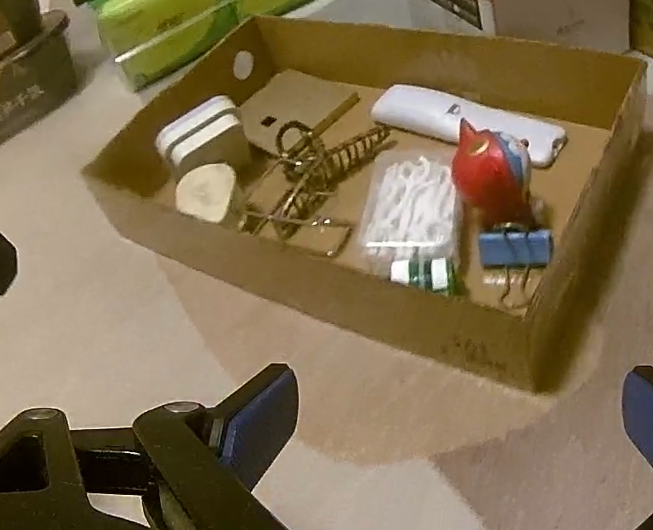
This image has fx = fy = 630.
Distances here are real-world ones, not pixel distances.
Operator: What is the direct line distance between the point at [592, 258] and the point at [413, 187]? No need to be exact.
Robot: Around 0.11 m.
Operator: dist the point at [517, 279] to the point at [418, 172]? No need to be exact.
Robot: Around 0.09 m.
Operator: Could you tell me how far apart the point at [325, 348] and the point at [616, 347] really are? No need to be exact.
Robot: Around 0.16 m.
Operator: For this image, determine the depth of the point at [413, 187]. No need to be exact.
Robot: Around 0.38 m.
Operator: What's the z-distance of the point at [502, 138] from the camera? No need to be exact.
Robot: Around 0.33 m.
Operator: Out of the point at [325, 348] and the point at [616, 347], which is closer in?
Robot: The point at [616, 347].
